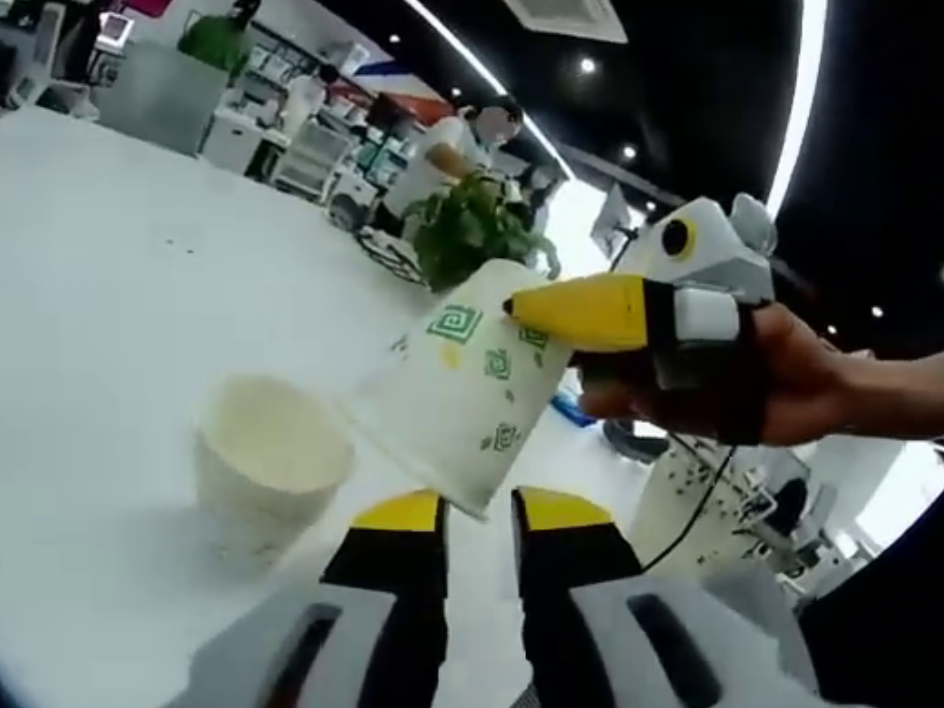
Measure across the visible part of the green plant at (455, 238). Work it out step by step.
Physical size ~ 23.8 cm
Opposite edges: (417, 251), (519, 217)
Size in pixels = sqrt((519 - 417)**2 + (251 - 217)**2) = 108 px
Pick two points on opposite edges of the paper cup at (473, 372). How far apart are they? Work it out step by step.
Physical size ~ 5.3 cm
Opposite edges: (419, 324), (531, 424)
Size in pixels = sqrt((531 - 419)**2 + (424 - 324)**2) = 150 px
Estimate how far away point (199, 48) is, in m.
1.23
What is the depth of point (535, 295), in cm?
13.1
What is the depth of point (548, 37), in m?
3.04
